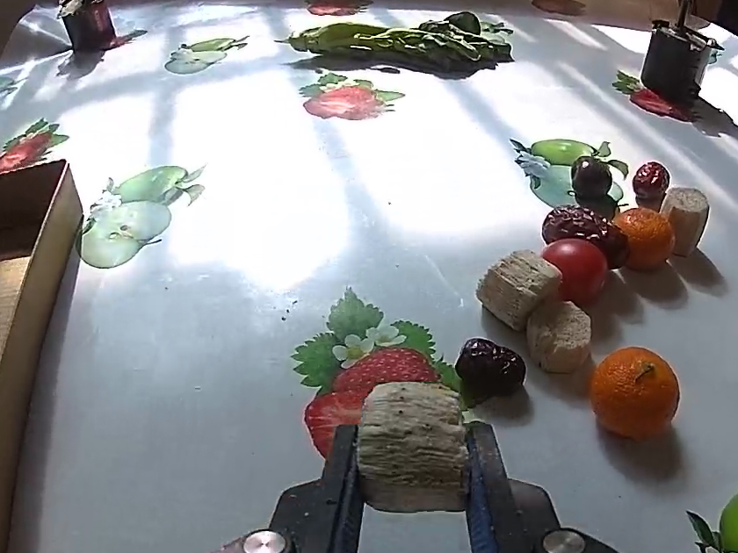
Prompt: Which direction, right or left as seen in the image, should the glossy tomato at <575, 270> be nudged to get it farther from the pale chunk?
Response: Right

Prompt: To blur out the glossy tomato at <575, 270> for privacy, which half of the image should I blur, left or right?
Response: Right

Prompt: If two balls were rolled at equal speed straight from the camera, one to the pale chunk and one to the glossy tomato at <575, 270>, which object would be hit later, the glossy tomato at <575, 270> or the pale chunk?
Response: The glossy tomato

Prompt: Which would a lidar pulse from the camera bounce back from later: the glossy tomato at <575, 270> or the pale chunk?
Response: The glossy tomato

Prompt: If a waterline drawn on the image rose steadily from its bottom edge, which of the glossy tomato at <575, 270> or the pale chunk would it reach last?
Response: The glossy tomato

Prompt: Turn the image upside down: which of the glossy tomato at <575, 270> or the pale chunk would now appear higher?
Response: The pale chunk

